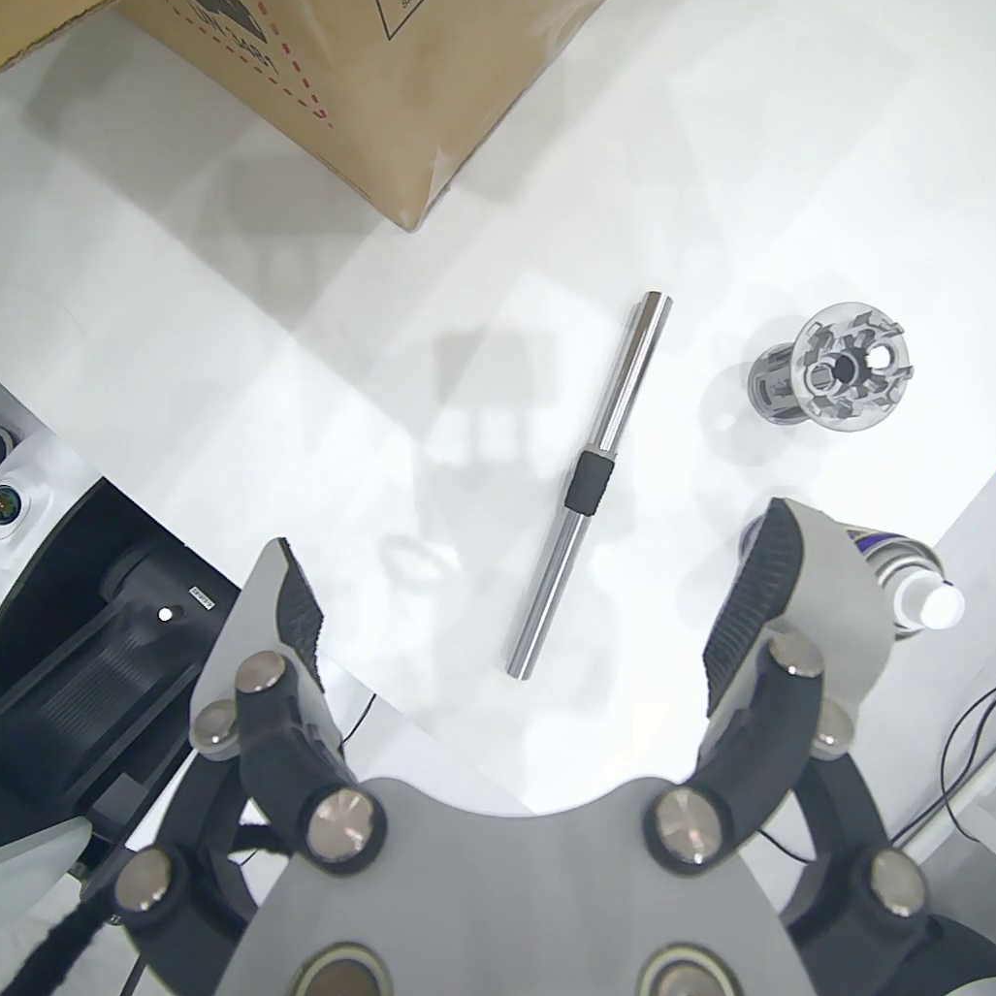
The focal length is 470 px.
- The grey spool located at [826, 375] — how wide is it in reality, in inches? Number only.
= 3.0
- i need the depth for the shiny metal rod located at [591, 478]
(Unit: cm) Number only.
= 25.0
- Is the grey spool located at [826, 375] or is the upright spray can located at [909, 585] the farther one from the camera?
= grey spool
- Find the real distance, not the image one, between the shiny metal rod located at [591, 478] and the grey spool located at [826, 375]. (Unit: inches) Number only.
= 4.8
